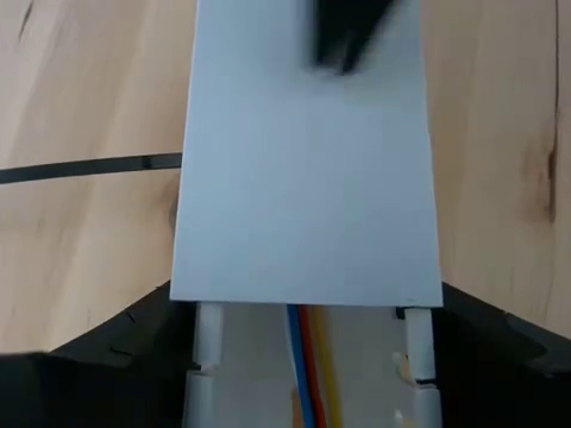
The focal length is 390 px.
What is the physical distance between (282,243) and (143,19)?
14.4 centimetres

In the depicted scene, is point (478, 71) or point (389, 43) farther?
point (478, 71)

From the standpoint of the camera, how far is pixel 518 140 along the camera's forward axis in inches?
5.25

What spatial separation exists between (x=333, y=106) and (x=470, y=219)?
7.3 cm

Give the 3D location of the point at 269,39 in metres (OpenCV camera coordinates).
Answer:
(-0.004, -0.041, 0.090)

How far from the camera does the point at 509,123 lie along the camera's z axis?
135 millimetres

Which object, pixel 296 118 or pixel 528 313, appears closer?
pixel 296 118

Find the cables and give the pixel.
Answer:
(302, 364)

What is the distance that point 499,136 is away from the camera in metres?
0.135

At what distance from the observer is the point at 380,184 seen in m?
0.081

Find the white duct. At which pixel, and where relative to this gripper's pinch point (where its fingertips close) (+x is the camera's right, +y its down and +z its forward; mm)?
(306, 178), offset (-2, -28, -28)

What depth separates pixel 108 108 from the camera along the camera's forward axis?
164mm

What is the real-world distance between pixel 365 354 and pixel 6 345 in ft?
0.445

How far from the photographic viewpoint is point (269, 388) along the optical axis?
0.411 ft

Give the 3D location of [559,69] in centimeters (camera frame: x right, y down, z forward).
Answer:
(9.5, -5.0, 13.7)

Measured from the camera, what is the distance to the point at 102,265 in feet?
0.482

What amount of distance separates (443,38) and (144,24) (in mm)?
126

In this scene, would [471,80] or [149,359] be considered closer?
[149,359]

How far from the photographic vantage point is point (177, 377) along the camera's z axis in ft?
0.246
